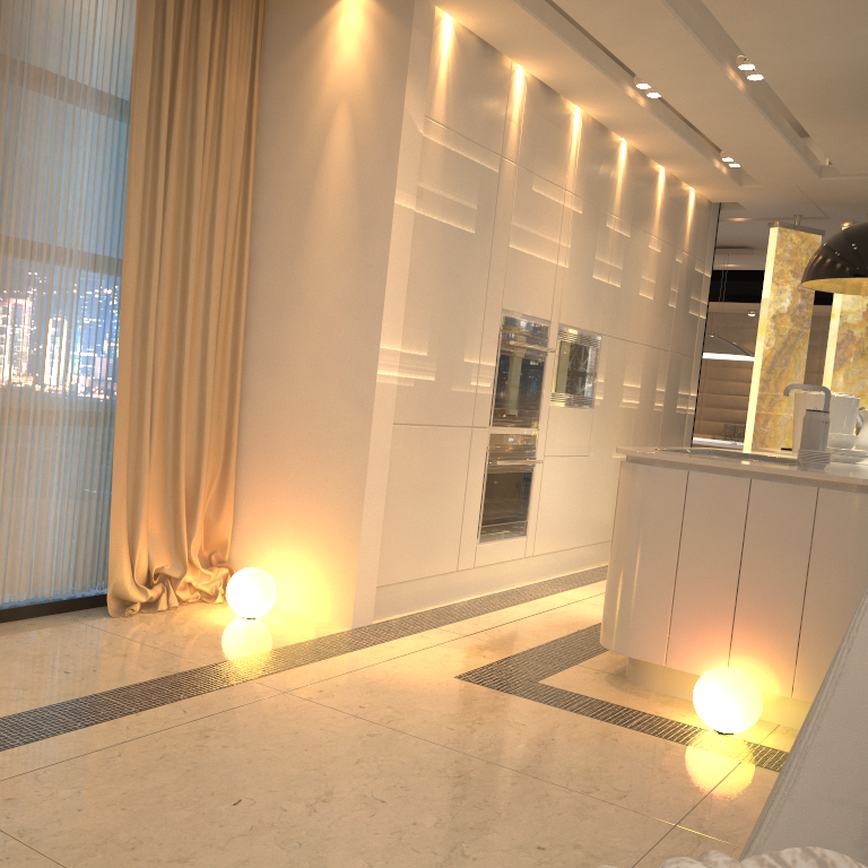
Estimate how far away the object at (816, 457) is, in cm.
361.9
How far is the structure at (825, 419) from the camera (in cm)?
392.5
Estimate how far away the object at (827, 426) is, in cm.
378.5
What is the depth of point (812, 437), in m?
3.67
